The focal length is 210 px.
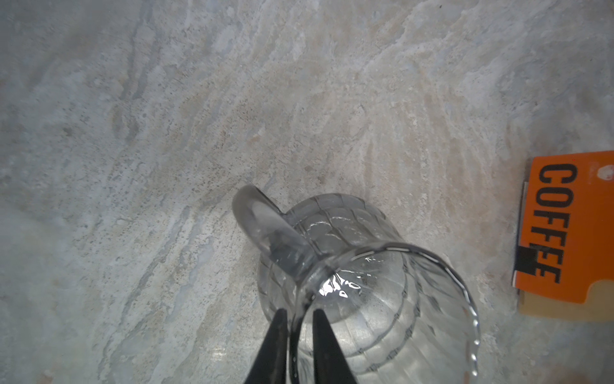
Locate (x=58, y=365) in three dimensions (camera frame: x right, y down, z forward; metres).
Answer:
(-0.176, 0.114, 0.155)

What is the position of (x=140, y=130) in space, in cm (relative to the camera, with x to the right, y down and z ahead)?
(-11.9, -4.5, 15.9)

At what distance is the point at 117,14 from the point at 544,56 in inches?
14.18

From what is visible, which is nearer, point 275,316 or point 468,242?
point 275,316

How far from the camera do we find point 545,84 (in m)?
0.199

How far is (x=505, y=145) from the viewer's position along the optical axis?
0.195m

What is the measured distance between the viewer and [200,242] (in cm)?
16.5

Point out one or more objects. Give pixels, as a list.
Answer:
- clear ribbed glass pitcher [349, 239]

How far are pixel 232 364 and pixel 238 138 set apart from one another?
16.5 cm

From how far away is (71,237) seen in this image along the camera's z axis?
6.07 inches

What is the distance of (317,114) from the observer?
0.572ft

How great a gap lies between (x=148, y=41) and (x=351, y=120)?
16.2 cm

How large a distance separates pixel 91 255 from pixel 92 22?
157mm

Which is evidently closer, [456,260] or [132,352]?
[132,352]

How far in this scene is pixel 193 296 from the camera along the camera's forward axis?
16.5cm

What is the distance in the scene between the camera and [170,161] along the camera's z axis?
0.530 ft

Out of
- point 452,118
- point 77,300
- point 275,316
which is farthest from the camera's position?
point 452,118

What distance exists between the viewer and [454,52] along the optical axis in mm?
188
